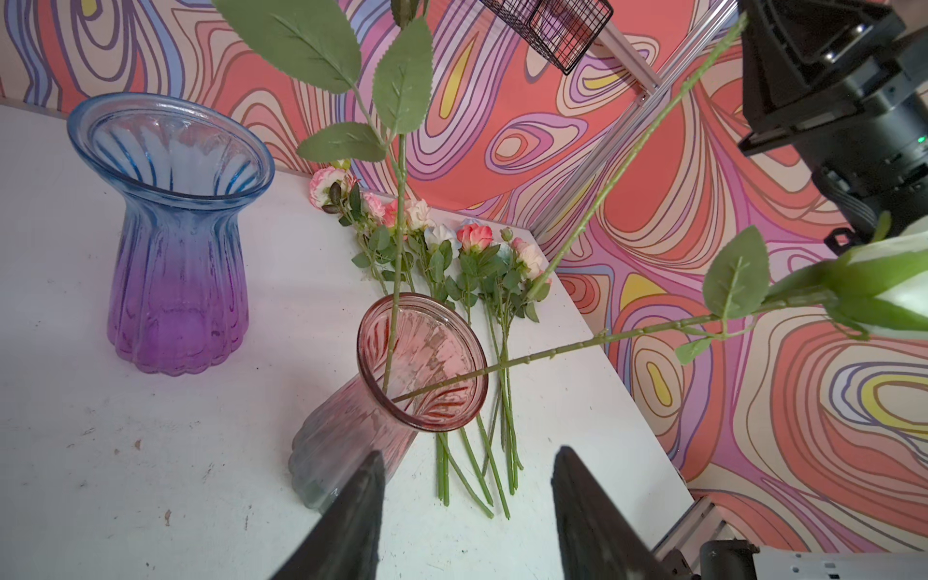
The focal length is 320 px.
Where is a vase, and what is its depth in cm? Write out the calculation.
Position in the image: (188, 166)
Edge pixels: (160, 96), (212, 365)
Span in the image = √((212 − 160)² + (365 − 96)²) = 274 px
Real span ≈ 22.1 cm
Depth = focal length × real span / span in the image = 320 × 22.1 / 274 = 25.8 cm
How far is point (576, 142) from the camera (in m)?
0.84
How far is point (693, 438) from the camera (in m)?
0.69
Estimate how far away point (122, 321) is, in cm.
26.7
